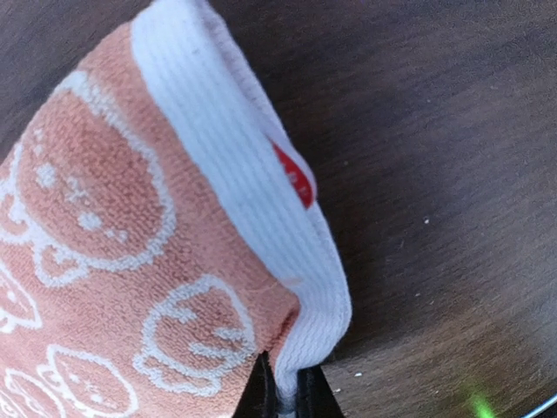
(1) Tell me the distance between the camera and the spot at pixel 235,135. Tell me briefly.
Solution: About 6.3 centimetres from the camera.
(2) depth from camera for the spot at pixel 233,23
Answer in a sentence.
Solution: I'd say 6.1 centimetres.
(3) From the spot at pixel 249,79, how far is the spot at pixel 235,135? Tell me briefly.
Solution: Estimated: 1.3 centimetres.
(4) Tell me the distance between the camera and the spot at pixel 140,172. Tell me briefly.
Solution: Approximately 6.6 centimetres.
(5) dist the spot at pixel 265,90 to the spot at pixel 110,116? Answer in a sentence.
Solution: That's roughly 3.9 centimetres.
(6) In this photo, does the spot at pixel 66,165 lie less than 5 centimetres from the point the shot was taken from?
Solution: No
(7) distance camera the spot at pixel 265,90
Tell me briefly.
Solution: Around 6.7 centimetres.
(8) The spot at pixel 110,116 — depth? Tell me briefly.
Solution: Looks like 6.2 centimetres.
